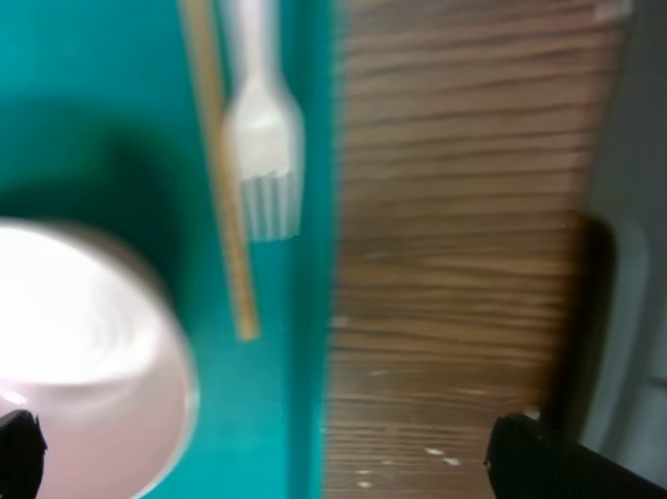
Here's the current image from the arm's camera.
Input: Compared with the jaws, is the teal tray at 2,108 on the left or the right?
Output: left
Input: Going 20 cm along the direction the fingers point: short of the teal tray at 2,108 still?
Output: no
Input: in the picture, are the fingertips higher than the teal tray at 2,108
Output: no
